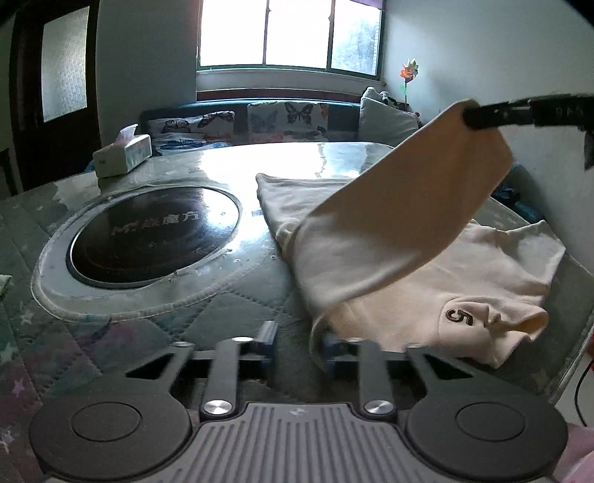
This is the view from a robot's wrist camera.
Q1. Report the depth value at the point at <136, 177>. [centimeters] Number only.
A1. 42.9

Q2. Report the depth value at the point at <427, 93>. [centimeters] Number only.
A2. 212.9

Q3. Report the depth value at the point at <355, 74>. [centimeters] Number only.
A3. 256.8

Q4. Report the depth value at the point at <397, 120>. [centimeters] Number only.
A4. 201.8

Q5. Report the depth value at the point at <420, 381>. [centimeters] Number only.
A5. 7.0

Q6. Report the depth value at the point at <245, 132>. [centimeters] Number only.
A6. 177.0

